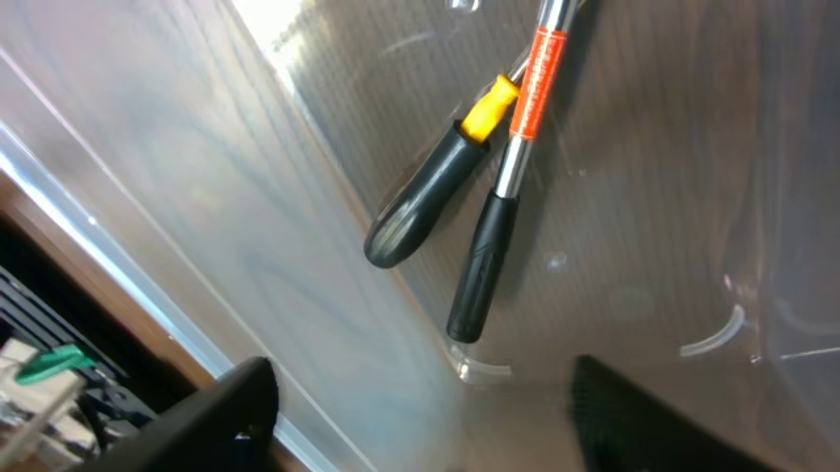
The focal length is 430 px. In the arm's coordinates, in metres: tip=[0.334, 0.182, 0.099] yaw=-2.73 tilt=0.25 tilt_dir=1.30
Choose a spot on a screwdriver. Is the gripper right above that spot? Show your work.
Screwdriver: at (494, 230)
Where the gripper would land: (454, 188)
Error right in the picture ≈ 0.017 m
Error up in the picture ≈ -0.017 m
Picture right, in the arm's axes = (cos(yaw), sin(yaw)) = (cos(-2.73), sin(-2.73)) = (-0.916, -0.400)
Picture up, in the arm's axes = (-sin(yaw), cos(yaw)) = (0.400, -0.916)
Move = error right × picture right + error up × picture up = 0.017 × (-0.916, -0.400) + (-0.017) × (0.400, -0.916) = (-0.022, 0.009) m
Goal = tip + move = (0.334, 0.182) + (-0.022, 0.009) = (0.312, 0.191) m
Distance to move = √((-0.022)² + 0.009²) = 0.024 m
Lined up (within 0.02 m)? 0.024 ≥ 0.02, so no
